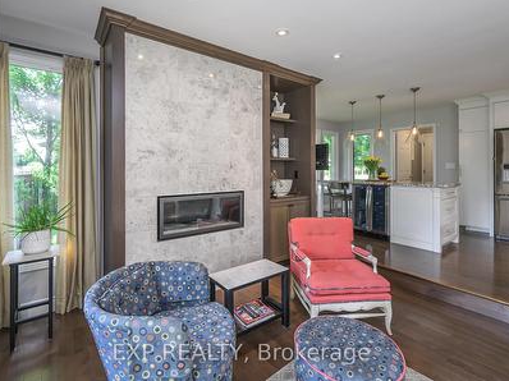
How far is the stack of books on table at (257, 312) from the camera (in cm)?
228.0
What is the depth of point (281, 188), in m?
3.81
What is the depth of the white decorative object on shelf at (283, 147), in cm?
401.6
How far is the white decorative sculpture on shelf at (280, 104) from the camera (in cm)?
396.8
